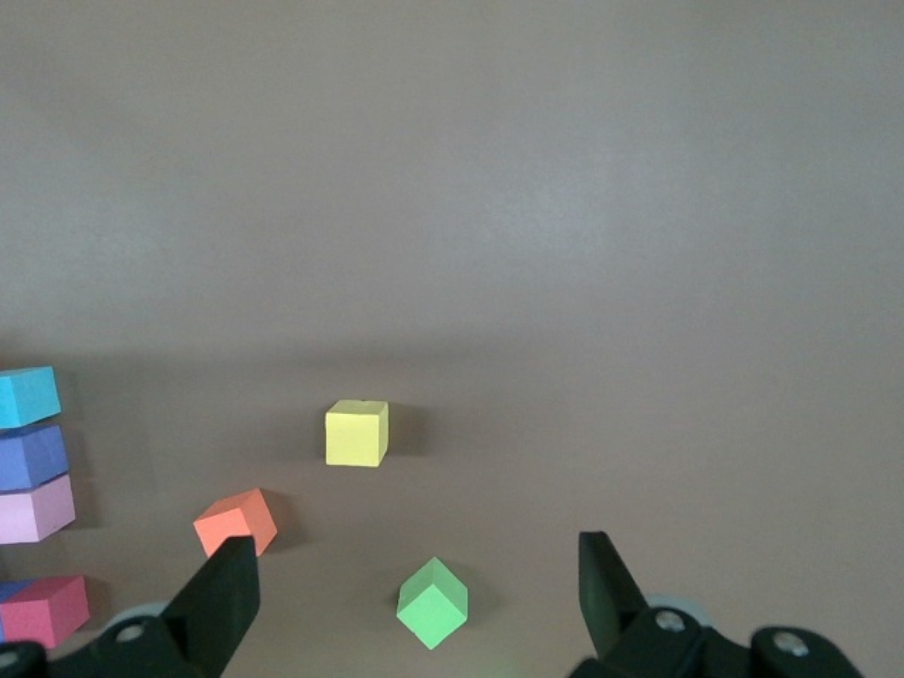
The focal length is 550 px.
1. The green cube — how wide is it in reality? Answer in cm. Just the number.
7.7
2. Give me the range from the camera to the purple block seen at [33, 451]. Answer in cm. Just the number.
63.1
3. What's the depth of the yellow block seen at [356, 423] in this frame? Answer in cm. Just the number.
59.3
